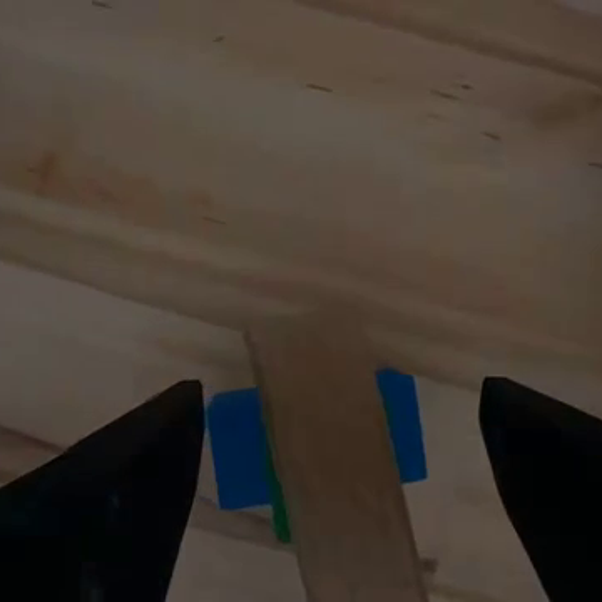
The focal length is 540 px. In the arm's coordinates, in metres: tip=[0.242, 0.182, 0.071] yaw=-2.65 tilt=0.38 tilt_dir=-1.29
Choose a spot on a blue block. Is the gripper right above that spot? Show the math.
Blue block: at (234, 410)
Where the gripper would land: (308, 368)
Gap right in the image: about -0.024 m
Gap up in the image: about -0.010 m
Image right, in the arm's axes = (cos(yaw), sin(yaw)) = (cos(-2.65), sin(-2.65)) = (-0.882, -0.472)
Image up, in the arm's axes = (-sin(yaw), cos(yaw)) = (0.472, -0.882)
Move = gap right * image right + gap up * image up = -0.024 * (-0.882, -0.472) + (-0.010) * (0.472, -0.882) = (0.016, 0.020) m
Goal = tip + move = (0.242, 0.182) + (0.016, 0.020) = (0.258, 0.202) m
Distance to move = sqrt(0.016^2 + 0.020^2) = 0.026 m
Lined up (within 0.02 m)? 0.026 >= 0.02, so no
